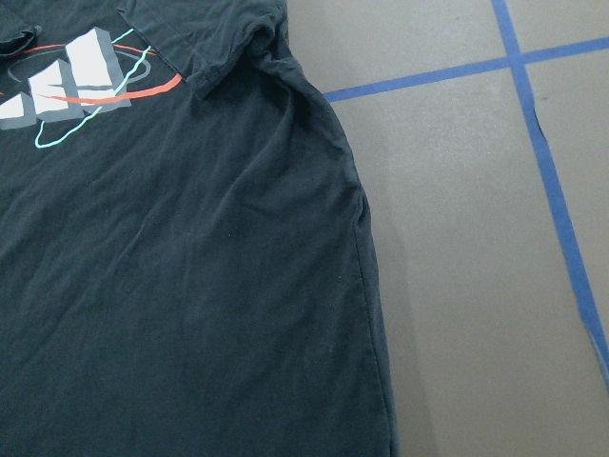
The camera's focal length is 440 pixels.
From the viewpoint of this shot, is the surface at 495,29 under 600 mm away?
=> Yep.
Find which of the surface at 167,239 and the surface at 370,285 lies farther from the camera.
=> surface at 167,239
Work out whether the surface at 547,397 or the surface at 425,178 is the more distant one.
=> surface at 425,178
Guess how far the surface at 227,293 is from the lens. Measure in millimetres. Roughly is fine. Leave out the unit.
=> 308
distance from camera to the surface at 402,171 (millimetres)? Roughly is fine. Leave out the unit.
=> 316
Determine the distance from the surface at 370,285 to the surface at 227,293. Measure in millimetres. Roughly is fine. Leave out the unit.
=> 101
